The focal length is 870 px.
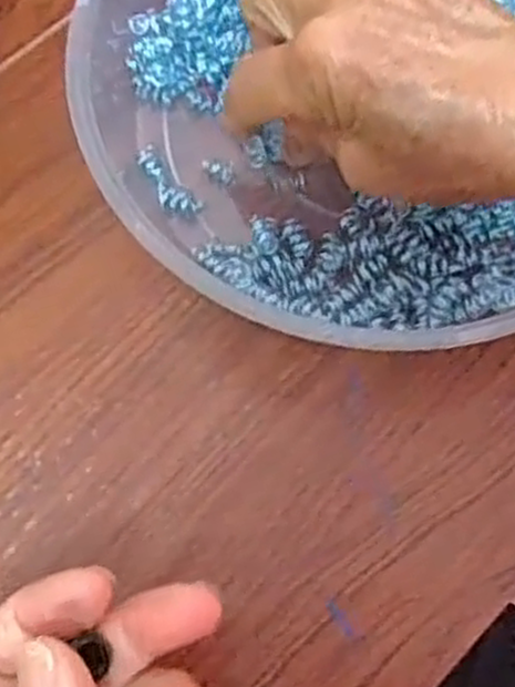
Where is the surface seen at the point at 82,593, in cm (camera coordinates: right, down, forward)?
(-4.6, 6.6, 23.3)

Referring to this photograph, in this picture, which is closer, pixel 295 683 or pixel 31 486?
pixel 295 683

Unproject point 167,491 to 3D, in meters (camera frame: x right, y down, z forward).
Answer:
(-0.031, 0.052, 0.308)

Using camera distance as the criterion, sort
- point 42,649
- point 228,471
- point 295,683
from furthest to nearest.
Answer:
point 228,471
point 295,683
point 42,649

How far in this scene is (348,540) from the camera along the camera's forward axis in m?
0.295

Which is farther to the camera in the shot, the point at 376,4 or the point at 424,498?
the point at 424,498

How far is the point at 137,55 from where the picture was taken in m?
0.351

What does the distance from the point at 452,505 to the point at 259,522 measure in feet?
0.218

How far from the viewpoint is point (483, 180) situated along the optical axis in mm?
247

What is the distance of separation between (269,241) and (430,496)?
0.109 meters

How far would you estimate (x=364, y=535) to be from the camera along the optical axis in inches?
11.61

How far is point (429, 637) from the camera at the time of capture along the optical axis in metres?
0.283

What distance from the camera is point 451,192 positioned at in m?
0.254

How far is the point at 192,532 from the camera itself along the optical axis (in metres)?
0.301

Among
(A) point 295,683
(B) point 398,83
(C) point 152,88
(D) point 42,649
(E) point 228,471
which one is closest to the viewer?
(D) point 42,649

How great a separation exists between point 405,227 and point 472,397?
6.8 cm

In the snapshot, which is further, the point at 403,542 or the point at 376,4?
the point at 403,542

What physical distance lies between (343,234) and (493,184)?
86 millimetres

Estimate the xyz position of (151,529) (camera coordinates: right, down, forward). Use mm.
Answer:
(-36, 64, 302)

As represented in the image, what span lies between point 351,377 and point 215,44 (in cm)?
14.5

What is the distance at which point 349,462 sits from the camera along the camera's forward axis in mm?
304

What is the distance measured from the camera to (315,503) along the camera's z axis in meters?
0.301

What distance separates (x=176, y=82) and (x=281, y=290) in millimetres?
102
